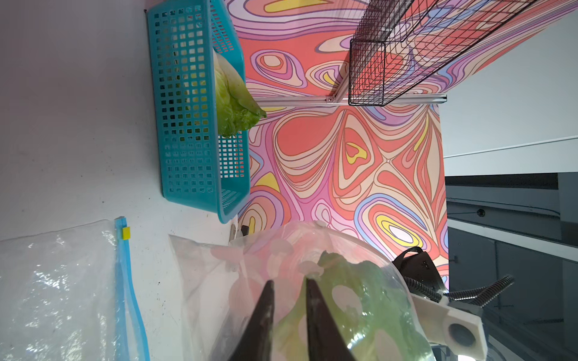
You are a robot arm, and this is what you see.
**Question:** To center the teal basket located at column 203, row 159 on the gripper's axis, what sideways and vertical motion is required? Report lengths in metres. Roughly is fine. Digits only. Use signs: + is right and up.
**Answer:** (-0.13, -0.03)

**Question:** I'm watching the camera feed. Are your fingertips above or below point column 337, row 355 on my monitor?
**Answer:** above

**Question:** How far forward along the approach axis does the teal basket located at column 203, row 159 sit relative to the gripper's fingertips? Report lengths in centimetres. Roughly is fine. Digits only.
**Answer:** 22

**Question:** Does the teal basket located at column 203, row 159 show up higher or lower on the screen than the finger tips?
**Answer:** higher

